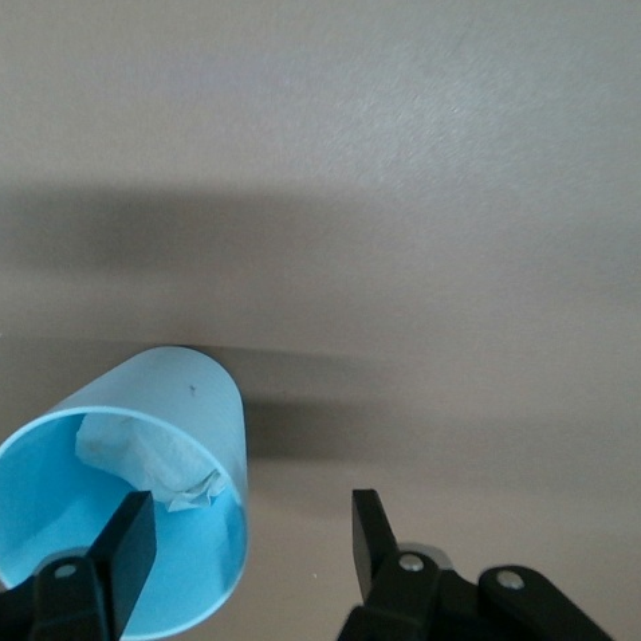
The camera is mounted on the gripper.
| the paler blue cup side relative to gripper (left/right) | left |
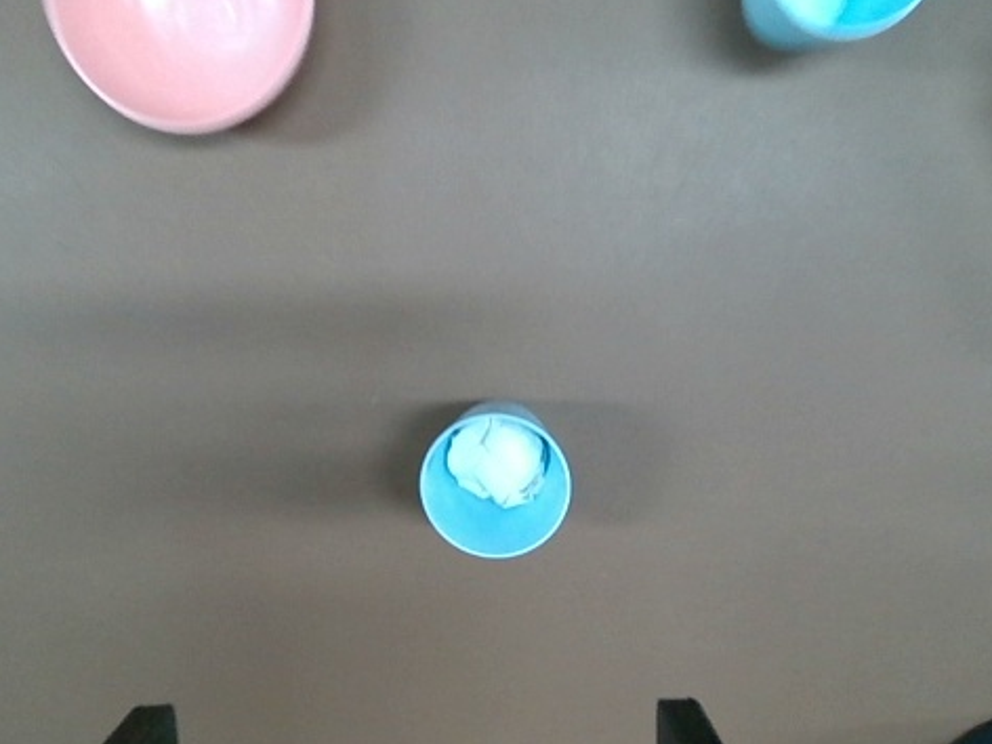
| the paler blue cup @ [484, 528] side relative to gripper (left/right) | right |
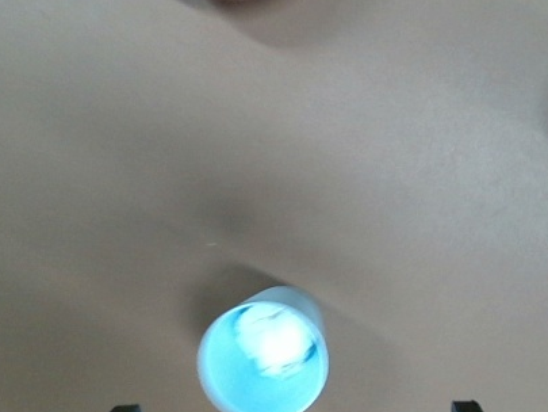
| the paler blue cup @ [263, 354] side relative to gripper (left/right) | left |
